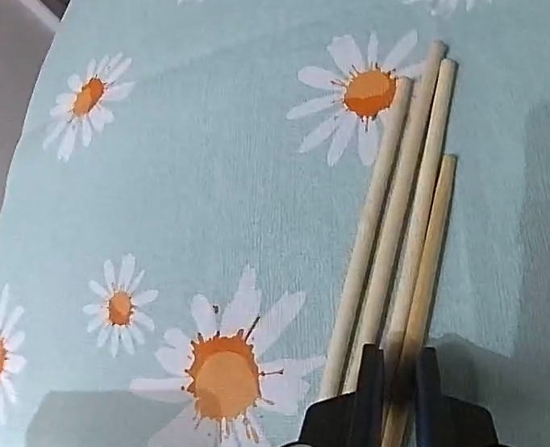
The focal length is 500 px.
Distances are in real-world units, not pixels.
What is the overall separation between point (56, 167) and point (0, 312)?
0.245ft

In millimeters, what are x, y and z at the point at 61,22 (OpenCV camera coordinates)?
(-149, -131, 290)

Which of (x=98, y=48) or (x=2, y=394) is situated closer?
(x=2, y=394)

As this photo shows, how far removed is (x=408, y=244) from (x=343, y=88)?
2.50 inches

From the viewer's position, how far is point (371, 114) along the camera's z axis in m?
0.159

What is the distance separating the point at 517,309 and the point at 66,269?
0.173 m

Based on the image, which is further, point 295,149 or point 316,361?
point 295,149

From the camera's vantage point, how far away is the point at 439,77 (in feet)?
0.502

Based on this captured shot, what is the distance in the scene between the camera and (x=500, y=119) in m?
0.139

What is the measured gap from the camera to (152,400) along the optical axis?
158mm

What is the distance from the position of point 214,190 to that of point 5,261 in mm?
129

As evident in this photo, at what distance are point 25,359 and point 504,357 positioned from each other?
7.51 inches

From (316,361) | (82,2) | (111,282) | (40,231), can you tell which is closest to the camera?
(316,361)

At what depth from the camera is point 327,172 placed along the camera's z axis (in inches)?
6.23

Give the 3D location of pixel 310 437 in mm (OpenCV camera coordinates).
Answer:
(5, 40, 88)

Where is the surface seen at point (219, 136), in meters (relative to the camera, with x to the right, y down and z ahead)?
(-0.021, -0.032, 0.184)

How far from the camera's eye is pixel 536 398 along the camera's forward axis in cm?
10.7

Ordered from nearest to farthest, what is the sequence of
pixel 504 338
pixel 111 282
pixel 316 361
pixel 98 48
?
pixel 504 338 → pixel 316 361 → pixel 111 282 → pixel 98 48

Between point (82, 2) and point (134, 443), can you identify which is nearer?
point (134, 443)

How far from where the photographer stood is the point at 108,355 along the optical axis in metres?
0.173

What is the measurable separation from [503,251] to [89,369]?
0.151 m

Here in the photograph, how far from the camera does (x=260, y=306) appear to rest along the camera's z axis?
0.152 m

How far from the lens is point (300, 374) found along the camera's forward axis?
0.454 ft
